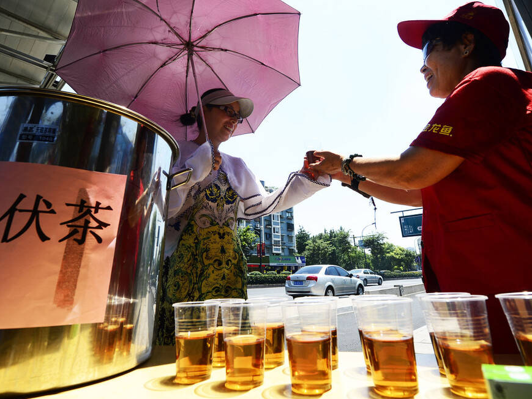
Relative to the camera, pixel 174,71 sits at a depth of 5ft.
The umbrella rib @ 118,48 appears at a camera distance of 5ft.
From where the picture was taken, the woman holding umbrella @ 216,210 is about 4ft away.
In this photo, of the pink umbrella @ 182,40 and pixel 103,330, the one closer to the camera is pixel 103,330.
